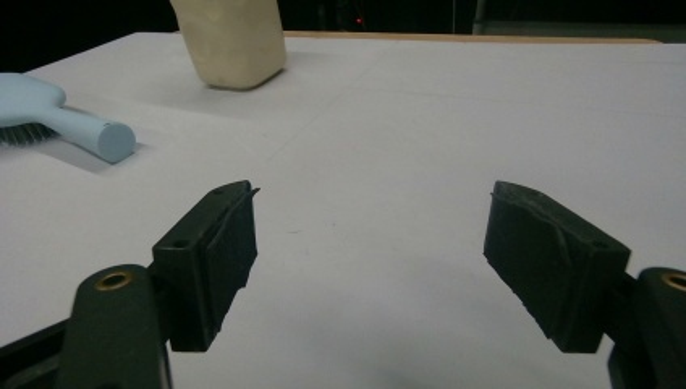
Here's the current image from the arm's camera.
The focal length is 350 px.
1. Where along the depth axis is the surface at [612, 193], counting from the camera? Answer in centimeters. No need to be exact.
19 cm
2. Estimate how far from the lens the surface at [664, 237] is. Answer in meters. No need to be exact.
0.16 m
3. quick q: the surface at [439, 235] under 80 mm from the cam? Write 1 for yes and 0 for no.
0
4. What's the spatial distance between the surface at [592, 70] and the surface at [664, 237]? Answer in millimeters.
209 mm
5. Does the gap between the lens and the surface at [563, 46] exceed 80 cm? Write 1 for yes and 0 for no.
0
